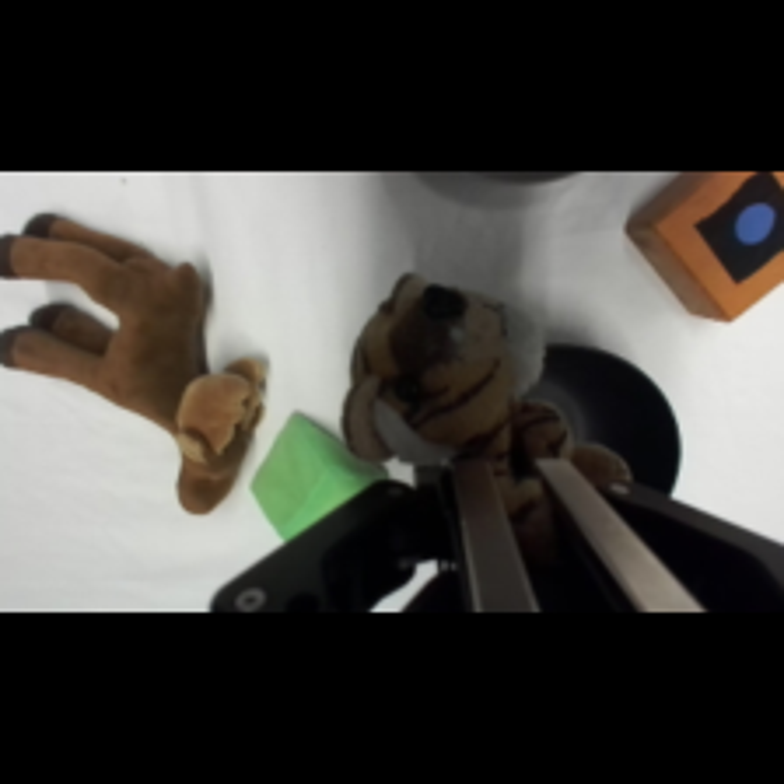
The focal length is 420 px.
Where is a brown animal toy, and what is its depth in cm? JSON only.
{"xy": [152, 365], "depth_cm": 28.4}
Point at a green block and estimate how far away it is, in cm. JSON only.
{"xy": [309, 470], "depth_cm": 31.9}
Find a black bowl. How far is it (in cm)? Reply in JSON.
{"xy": [607, 397], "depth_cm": 31.0}
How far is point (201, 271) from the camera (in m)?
0.312
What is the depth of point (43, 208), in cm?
30.1
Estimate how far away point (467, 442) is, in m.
0.118
